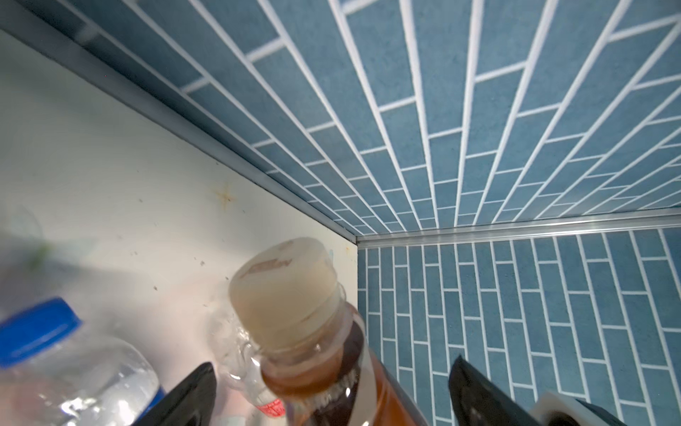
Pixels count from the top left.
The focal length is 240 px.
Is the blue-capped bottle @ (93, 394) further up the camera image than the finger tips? No.
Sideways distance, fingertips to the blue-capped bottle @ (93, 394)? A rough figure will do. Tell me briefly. Taken left-right from the claw, the blue-capped bottle @ (93, 394) is located 13 cm left.
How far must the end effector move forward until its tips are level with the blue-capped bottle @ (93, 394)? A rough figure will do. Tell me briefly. The approach-axis offset between the TCP and the blue-capped bottle @ (93, 394) is 2 cm.
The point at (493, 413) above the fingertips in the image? No.
